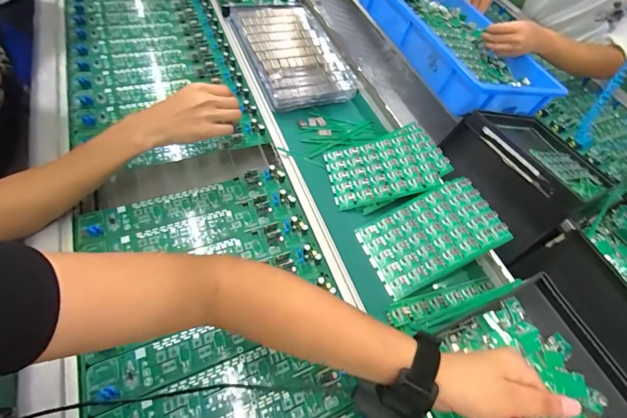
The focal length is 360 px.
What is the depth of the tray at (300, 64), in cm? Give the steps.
Endpoints: (230, 9), (353, 96)
Physical span ≈ 30.2 cm
Span in the image = sqrt((353 - 230)^2 + (96 - 9)^2) = 151 px
Depth = focal length * physical span / span in the image = 360 * 30.2 / 151 = 72.0 cm
